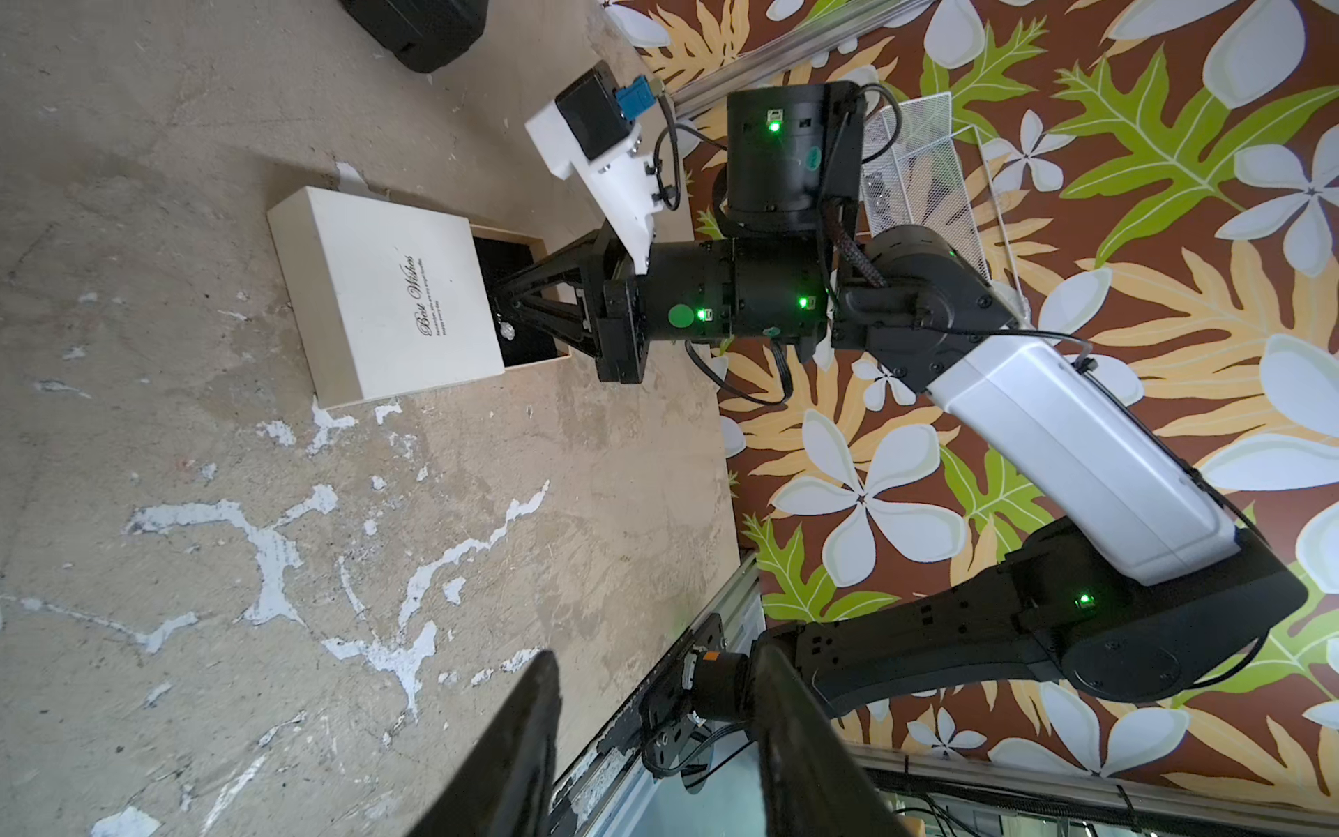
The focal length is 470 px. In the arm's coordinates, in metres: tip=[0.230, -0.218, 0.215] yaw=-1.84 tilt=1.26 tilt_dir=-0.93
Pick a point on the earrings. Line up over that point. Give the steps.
Earrings: at (508, 332)
Spot straight below the gripper: (203, 647)
Gap right in the picture ≈ 0.103 m
Gap up in the picture ≈ 0.180 m
Picture right, in the arm's axes = (cos(yaw), sin(yaw)) = (cos(-1.84), sin(-1.84)) = (-0.266, -0.964)
Picture up, in the arm's axes = (-sin(yaw), cos(yaw)) = (0.964, -0.266)
Move = gap right * picture right + gap up * picture up = 0.103 * (-0.266, -0.964) + 0.180 * (0.964, -0.266) = (0.146, -0.147) m
Target = tip + move = (0.230, -0.218) + (0.146, -0.147) = (0.376, -0.365) m
Distance to move = sqrt(0.146^2 + (-0.147)^2) = 0.207 m
Lined up already (within 0.02 m)? 0.207 >= 0.02, so no
